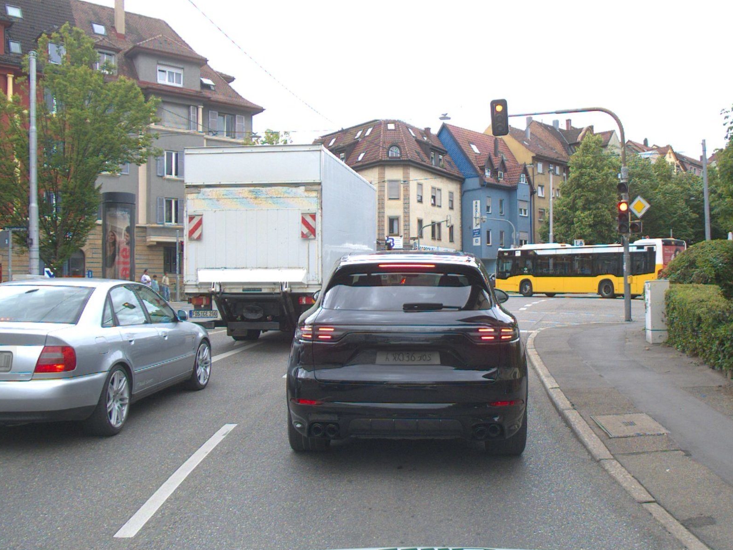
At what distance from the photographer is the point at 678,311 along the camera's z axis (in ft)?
37.7

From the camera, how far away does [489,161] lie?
258 ft

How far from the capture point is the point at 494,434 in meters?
5.66

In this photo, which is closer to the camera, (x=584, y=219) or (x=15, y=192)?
(x=15, y=192)

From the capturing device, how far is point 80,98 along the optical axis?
27541 mm

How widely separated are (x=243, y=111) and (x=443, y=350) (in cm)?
5497

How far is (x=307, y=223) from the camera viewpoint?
43.1 feet

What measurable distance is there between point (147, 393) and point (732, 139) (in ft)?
45.5

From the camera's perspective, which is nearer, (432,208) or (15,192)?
(15,192)

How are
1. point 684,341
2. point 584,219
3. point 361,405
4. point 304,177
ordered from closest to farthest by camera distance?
point 361,405 → point 684,341 → point 304,177 → point 584,219

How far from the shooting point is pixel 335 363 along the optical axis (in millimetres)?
5691

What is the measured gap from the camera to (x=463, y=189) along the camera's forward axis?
78.8 metres

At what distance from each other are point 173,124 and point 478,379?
5241 cm

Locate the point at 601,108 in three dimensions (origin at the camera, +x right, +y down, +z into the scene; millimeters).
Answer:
(6448, -4349, 20263)

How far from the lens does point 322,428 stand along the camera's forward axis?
219 inches

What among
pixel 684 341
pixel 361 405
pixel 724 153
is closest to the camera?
pixel 361 405

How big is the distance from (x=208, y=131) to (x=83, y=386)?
172 feet

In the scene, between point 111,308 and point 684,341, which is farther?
point 684,341

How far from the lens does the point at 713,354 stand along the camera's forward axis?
957 cm

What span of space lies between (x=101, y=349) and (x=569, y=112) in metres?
17.2

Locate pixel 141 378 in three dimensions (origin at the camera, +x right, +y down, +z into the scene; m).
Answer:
(-2.19, 0.96, 7.42)

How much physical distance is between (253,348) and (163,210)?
41.3 meters

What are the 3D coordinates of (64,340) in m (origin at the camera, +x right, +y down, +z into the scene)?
(-2.49, 0.52, 6.28)
